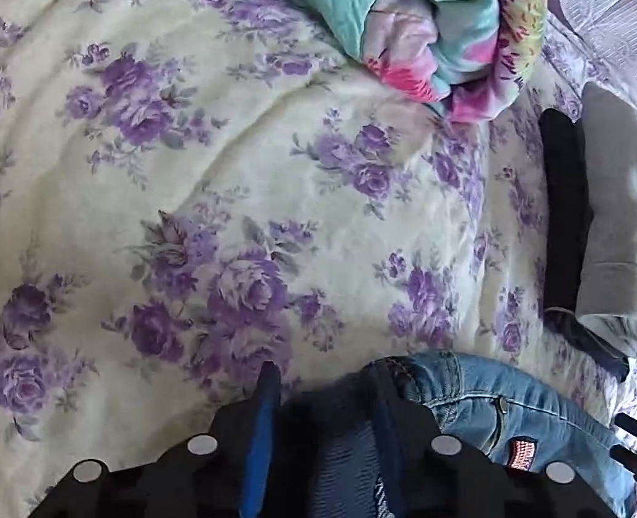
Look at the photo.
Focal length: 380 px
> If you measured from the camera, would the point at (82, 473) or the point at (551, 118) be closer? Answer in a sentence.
The nearer one is the point at (82, 473).
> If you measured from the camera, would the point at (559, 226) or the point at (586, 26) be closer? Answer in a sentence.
The nearer one is the point at (559, 226).
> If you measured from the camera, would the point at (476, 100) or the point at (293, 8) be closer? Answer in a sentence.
The nearer one is the point at (293, 8).
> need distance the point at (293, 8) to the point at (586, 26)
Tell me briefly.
Around 52.5 centimetres.
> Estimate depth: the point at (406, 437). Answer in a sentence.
The camera is 8.2 centimetres from the point at (406, 437).
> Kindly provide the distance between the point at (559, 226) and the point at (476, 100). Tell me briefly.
Estimated: 14.8 centimetres.
